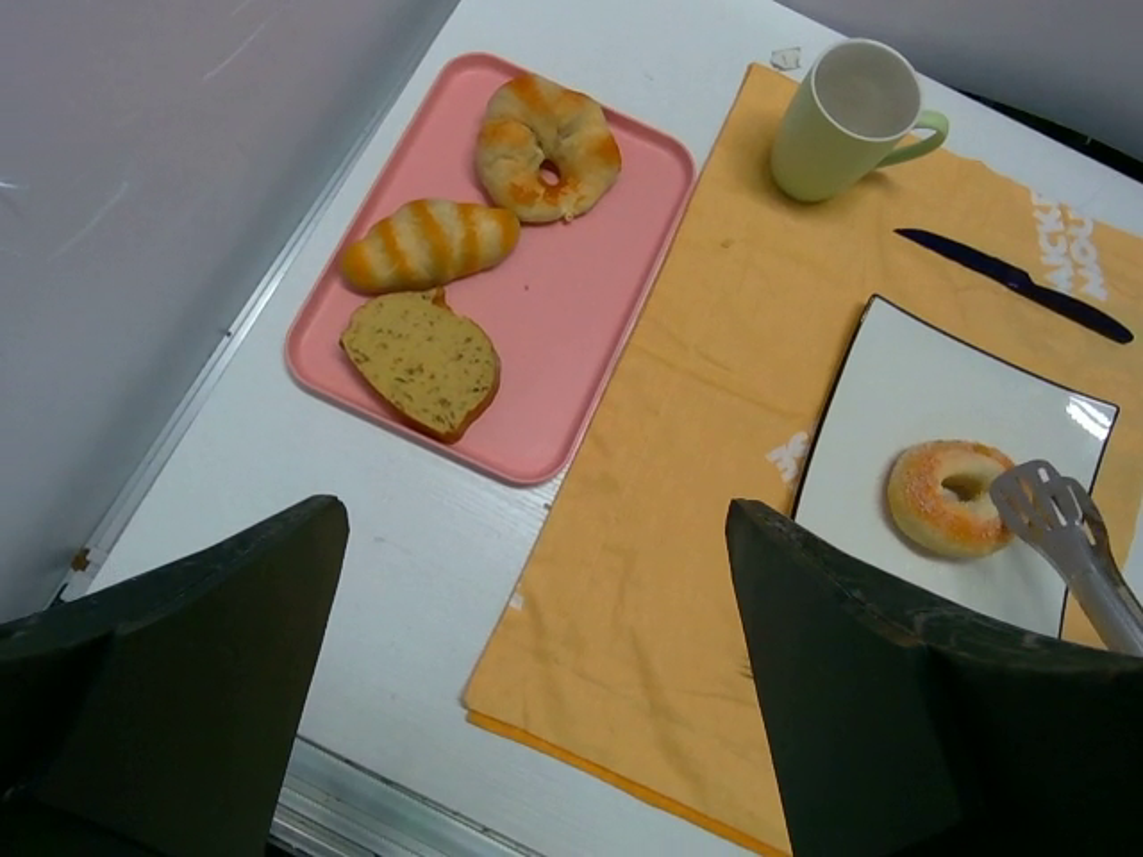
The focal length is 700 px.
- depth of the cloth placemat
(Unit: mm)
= 479
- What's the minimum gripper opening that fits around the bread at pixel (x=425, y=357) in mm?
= 113
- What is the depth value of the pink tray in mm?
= 531
